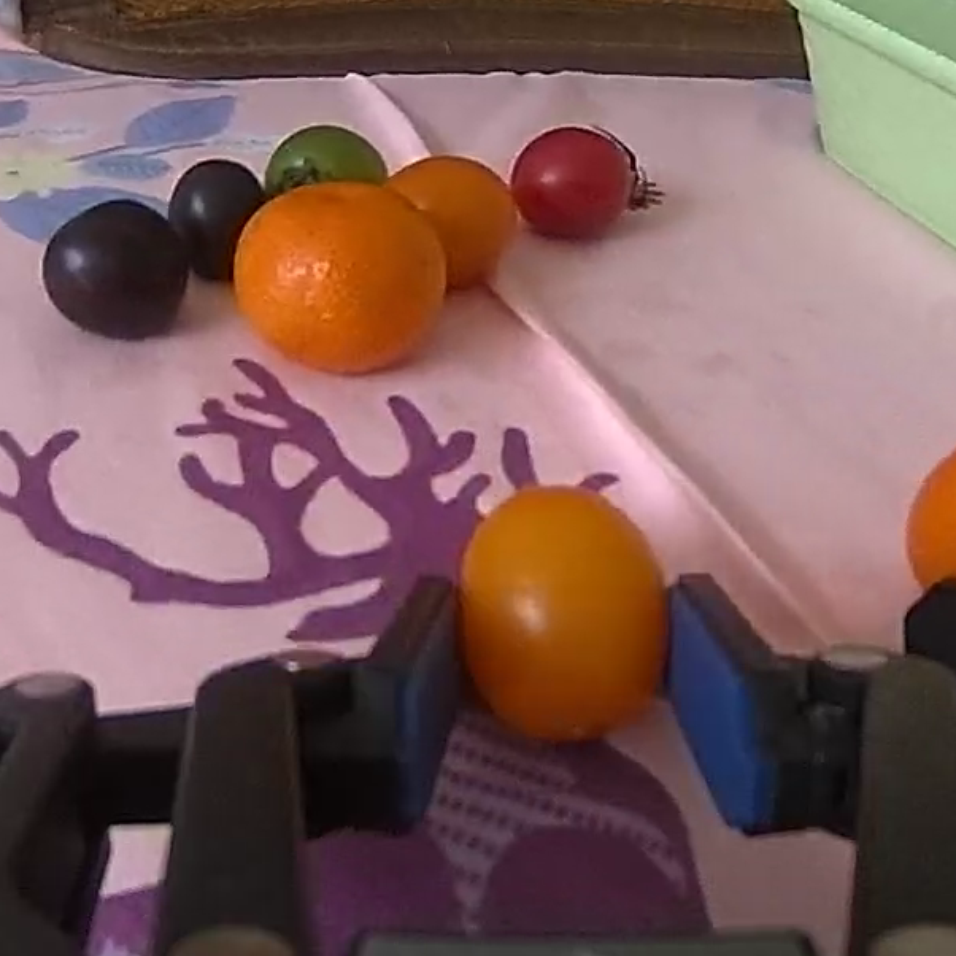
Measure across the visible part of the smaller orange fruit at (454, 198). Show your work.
True size ≈ 2.7 cm
Edges: (430, 157), (495, 266)
Size in pixels = √((495 - 430)² + (266 - 157)²) = 127 px
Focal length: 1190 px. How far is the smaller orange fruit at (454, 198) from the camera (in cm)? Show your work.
Distance from the camera = focal length · true size / size in pixels = 1190 · 2.7 / 127 = 25.3 cm
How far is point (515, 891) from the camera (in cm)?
13.5
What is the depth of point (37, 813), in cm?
7.0
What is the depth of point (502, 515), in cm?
15.3
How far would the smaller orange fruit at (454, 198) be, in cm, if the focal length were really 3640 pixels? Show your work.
Distance from the camera = focal length · true size / size in pixels = 3640 · 2.7 / 127 = 77.4 cm
